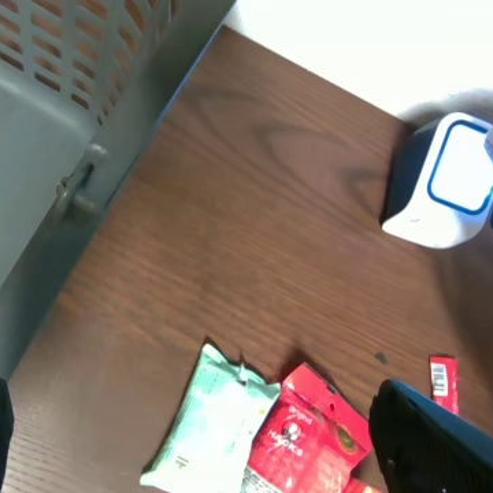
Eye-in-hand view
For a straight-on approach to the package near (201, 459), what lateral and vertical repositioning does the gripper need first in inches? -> 0.5 to the right and 10.2 down
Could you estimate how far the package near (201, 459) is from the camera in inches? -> 15.0
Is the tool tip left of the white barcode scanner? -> yes
